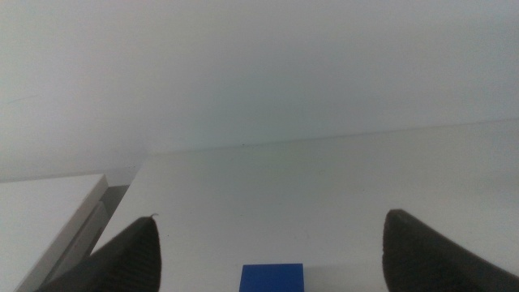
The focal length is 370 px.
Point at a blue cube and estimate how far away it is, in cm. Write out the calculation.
Position in the image: (265, 278)
Edge pixels: (241, 277), (302, 277)
Span in pixels = 302 − 241 = 61 px
Actual span ≈ 4.9 cm
Distance from the camera = focal length × actual span ÷ span in pixels = 370 × 4.9 ÷ 61 = 29.7 cm
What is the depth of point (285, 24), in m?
0.558
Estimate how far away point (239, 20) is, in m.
0.555
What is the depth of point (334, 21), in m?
0.556
